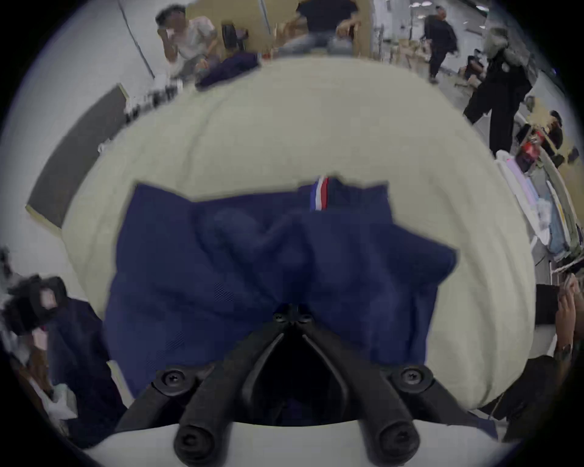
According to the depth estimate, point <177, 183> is 21.0 cm from the camera.
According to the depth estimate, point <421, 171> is 16.5 cm from the camera.
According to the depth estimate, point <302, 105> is 25.5 cm from the camera.
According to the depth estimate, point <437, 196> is 14.8 cm from the camera.
